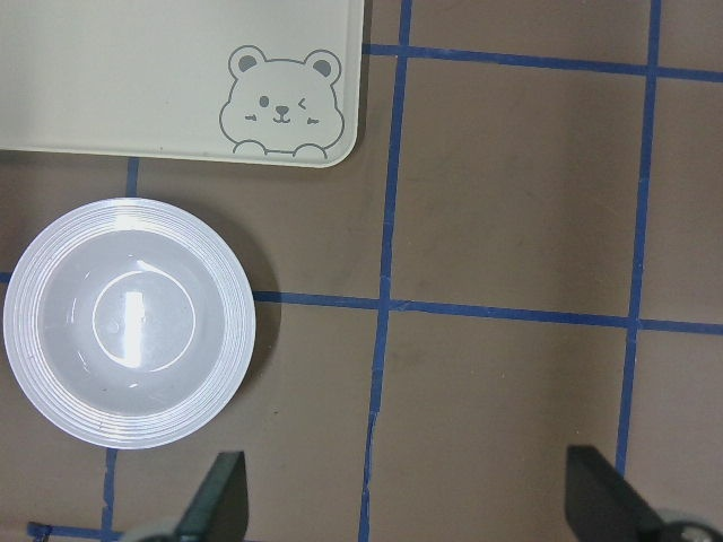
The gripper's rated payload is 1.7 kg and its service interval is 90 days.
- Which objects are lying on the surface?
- a round plate and a tray with a bear drawing
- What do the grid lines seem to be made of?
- tape
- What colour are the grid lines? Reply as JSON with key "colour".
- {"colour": "blue"}
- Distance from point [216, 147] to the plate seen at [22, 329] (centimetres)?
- Looks like 23.7 centimeters.
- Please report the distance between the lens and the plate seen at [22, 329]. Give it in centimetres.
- Estimated at 46.4 centimeters.
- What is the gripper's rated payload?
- 1.7 kg
